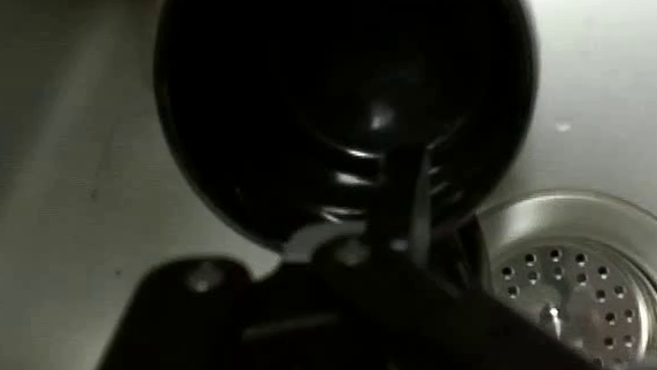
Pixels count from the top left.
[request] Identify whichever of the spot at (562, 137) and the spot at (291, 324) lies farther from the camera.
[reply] spot at (562, 137)
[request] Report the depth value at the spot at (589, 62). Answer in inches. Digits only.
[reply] 11.0
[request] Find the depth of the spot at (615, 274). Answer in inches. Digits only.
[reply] 11.5
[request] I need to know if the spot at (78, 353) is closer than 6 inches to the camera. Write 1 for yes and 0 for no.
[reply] 0
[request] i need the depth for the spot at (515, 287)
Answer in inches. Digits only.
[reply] 11.7
